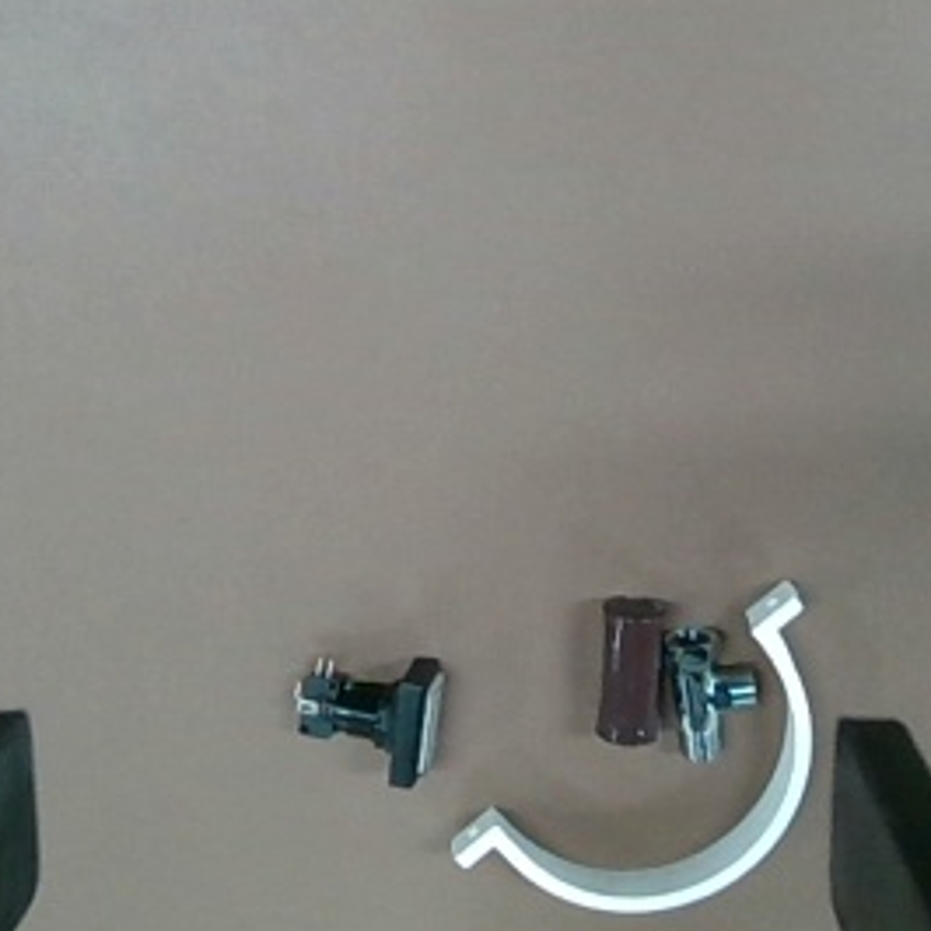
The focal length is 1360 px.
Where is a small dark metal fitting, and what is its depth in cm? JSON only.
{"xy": [628, 719], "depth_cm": 60.9}
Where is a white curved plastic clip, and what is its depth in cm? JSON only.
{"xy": [691, 880], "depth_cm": 62.9}
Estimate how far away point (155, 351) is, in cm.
61.5
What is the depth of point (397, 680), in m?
0.625
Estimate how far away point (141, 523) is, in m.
0.624
